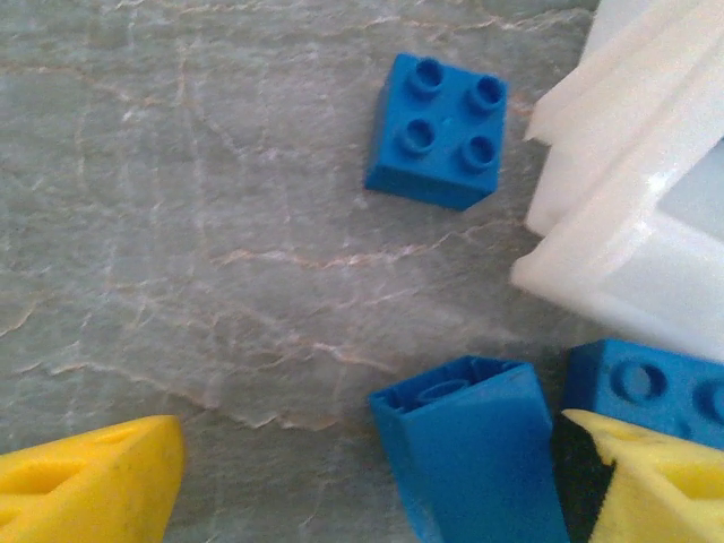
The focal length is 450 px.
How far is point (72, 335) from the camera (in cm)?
10.8
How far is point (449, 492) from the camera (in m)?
0.089
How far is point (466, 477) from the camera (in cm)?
9.0
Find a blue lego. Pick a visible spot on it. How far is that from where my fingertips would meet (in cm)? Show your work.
Where the fingertips would meet: at (362, 437), depth: about 9.4 cm
Blue lego: at (436, 147), depth: about 11.2 cm
Forward = object depth - fingertip depth = 11.2 - 9.4 = 1.8 cm
Right of the fingertips: about 1.9 cm
Down from the fingertips: about -6.6 cm
Total distance = sqrt(forward^2 + right^2 + down^2) = sqrt(1.8^2 + 1.9^2 + (-6.6)^2) = 7.1 cm
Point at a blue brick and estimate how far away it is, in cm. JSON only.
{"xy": [670, 393], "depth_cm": 10.2}
